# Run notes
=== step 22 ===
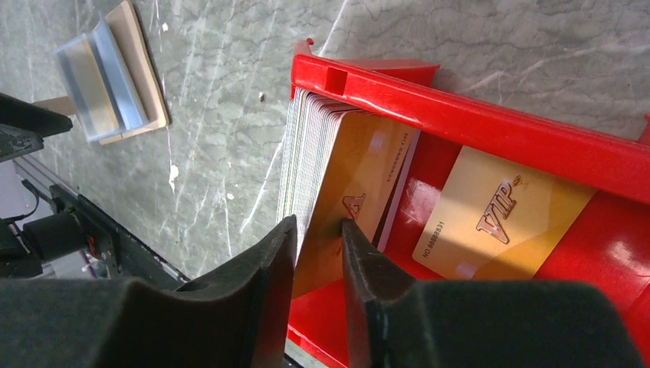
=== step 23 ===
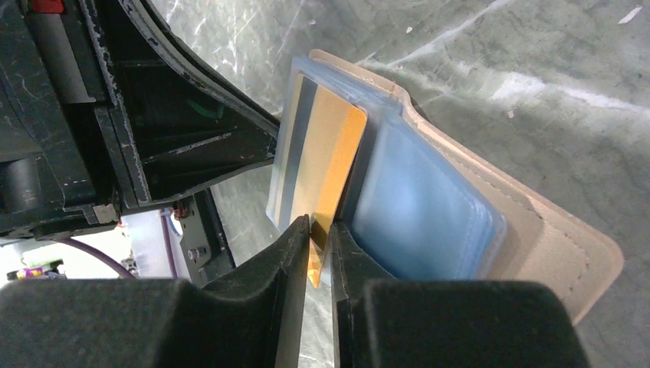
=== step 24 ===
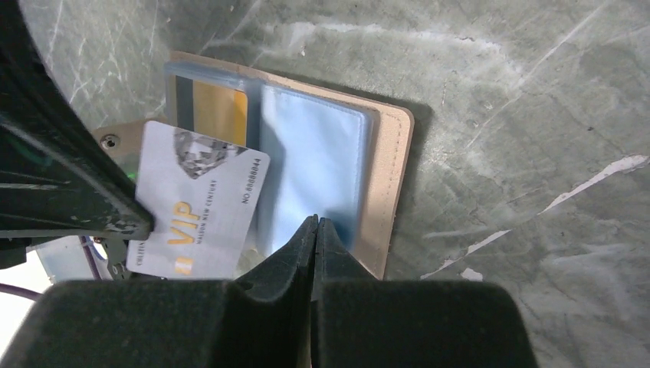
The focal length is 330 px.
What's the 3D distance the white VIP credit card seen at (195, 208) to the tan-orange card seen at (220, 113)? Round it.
5 centimeters
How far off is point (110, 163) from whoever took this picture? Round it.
15 centimeters
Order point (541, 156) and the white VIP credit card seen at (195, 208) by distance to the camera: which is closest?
point (541, 156)
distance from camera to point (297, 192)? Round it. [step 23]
16 centimeters
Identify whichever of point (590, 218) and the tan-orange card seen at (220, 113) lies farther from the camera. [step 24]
the tan-orange card seen at (220, 113)
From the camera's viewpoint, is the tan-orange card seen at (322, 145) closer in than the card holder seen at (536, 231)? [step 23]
no
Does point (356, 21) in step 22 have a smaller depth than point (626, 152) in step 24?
no
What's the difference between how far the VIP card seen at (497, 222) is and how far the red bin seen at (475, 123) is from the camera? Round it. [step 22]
6 centimeters
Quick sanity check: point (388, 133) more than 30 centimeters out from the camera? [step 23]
no
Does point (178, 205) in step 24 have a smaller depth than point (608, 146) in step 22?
no
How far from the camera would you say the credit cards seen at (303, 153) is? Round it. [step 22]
13 centimeters
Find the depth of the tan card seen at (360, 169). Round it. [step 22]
13 centimeters
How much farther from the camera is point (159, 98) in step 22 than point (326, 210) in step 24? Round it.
14 centimeters
